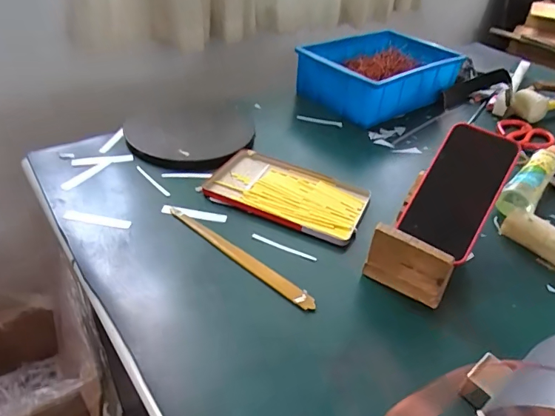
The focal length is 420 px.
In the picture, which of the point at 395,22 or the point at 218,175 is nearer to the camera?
the point at 218,175

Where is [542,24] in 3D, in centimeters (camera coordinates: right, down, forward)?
(96.9, -67.4, 154.0)

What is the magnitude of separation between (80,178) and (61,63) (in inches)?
25.69

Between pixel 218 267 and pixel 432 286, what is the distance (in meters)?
0.22

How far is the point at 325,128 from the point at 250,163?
195mm

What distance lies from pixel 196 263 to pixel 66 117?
950mm

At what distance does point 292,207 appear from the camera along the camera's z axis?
1.748ft

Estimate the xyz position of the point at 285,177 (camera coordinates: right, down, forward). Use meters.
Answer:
(0.011, -0.043, 0.585)

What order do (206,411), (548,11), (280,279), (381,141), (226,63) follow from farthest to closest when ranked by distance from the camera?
(548,11), (226,63), (381,141), (280,279), (206,411)

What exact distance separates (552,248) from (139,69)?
3.033 ft

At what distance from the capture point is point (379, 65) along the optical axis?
0.79m

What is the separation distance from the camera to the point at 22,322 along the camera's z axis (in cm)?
88.5

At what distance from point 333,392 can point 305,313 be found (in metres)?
0.08

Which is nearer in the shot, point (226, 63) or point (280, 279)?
point (280, 279)

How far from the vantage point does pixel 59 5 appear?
0.84m

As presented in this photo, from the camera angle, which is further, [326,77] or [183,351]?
[326,77]

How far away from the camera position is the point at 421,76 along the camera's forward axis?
74.3 centimetres

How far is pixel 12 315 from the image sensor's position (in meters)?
0.88

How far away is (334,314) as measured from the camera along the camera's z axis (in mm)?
418

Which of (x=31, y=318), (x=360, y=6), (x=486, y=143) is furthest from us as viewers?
(x=360, y=6)

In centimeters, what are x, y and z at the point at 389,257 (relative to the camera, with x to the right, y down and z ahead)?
(11.5, 5.1, 43.2)

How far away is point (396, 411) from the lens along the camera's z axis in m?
0.34

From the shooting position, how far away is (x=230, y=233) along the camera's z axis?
49.3cm
